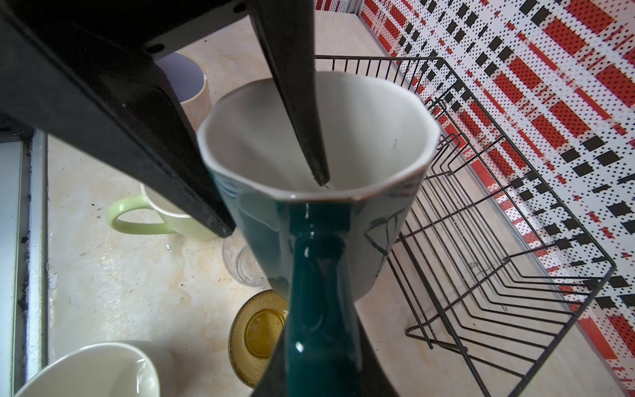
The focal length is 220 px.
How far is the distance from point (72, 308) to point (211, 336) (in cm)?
13.9

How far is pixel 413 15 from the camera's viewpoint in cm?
60.8

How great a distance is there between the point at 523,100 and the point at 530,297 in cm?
36.6

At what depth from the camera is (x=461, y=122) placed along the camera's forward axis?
22.85 inches

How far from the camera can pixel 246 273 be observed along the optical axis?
288mm

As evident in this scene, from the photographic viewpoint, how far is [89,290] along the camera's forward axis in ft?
0.773

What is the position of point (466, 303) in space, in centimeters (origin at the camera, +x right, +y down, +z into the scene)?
(23.8, 16.8, 36.5)

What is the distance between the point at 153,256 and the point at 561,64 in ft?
2.328

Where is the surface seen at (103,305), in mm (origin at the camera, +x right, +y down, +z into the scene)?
(-230, 110, 234)

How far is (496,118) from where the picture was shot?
20.10 inches

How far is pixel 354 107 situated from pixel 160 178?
0.085 m

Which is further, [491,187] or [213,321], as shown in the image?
[491,187]

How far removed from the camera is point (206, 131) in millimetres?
74

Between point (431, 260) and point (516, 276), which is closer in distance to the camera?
point (431, 260)

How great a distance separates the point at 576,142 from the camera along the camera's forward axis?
1.343ft

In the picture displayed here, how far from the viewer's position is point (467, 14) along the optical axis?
1.653 ft

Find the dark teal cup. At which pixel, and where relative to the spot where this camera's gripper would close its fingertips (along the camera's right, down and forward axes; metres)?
(371,131), offset (0.026, -0.079, 0.015)

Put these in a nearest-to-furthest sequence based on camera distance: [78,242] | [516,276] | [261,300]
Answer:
[261,300] → [78,242] → [516,276]
